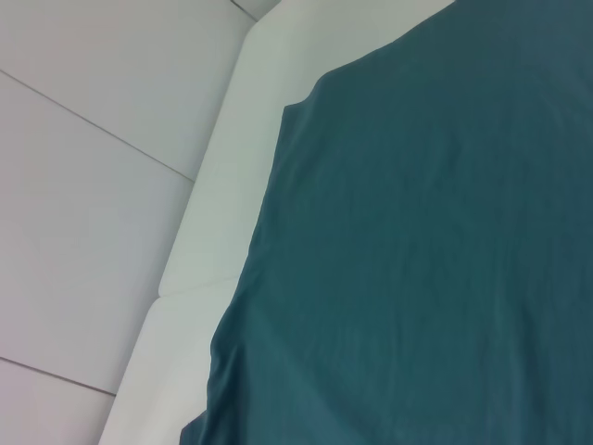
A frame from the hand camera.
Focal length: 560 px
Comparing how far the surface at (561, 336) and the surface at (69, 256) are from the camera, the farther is the surface at (69, 256).
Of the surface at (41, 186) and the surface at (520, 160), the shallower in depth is the surface at (520, 160).
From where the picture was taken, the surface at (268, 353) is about 57 centimetres away.
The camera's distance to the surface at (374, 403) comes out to 43 centimetres.
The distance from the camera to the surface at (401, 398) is 41 centimetres.
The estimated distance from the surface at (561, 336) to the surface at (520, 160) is 15 centimetres.
